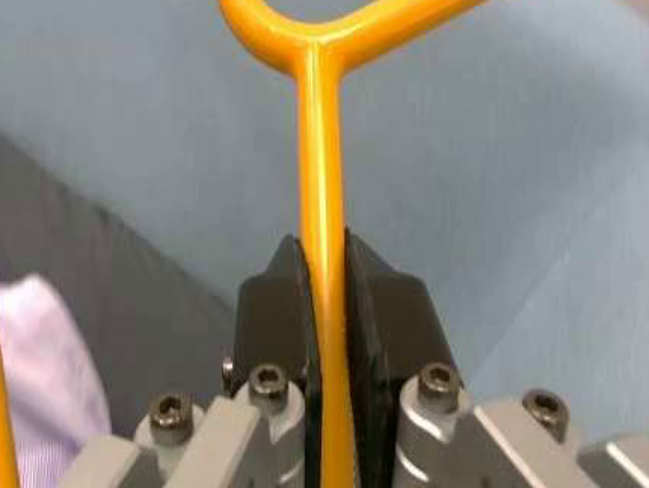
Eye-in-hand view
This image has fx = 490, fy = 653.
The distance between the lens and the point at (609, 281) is 35cm.
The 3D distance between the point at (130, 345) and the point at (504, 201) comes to 36cm.
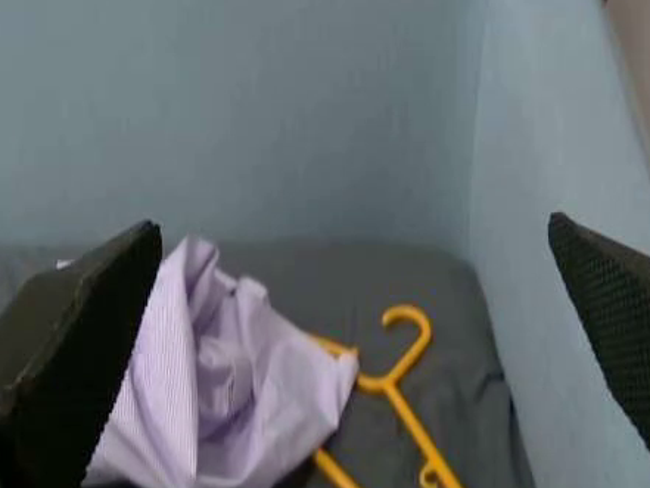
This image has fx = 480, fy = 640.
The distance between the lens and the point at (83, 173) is 76cm.
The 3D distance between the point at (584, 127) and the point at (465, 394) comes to 23cm.
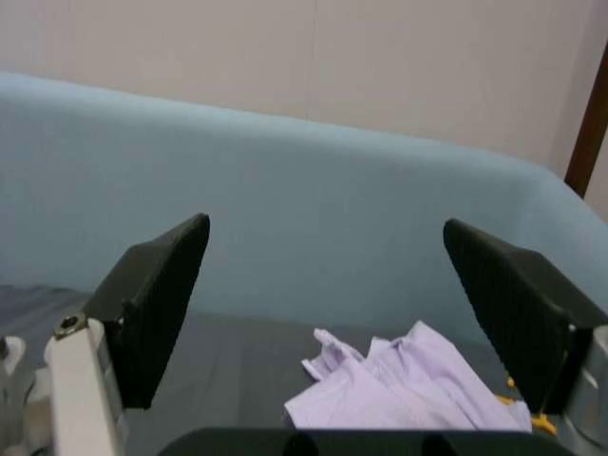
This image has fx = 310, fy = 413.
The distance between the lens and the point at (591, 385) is 7cm.
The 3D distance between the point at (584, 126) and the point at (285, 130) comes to 76cm.
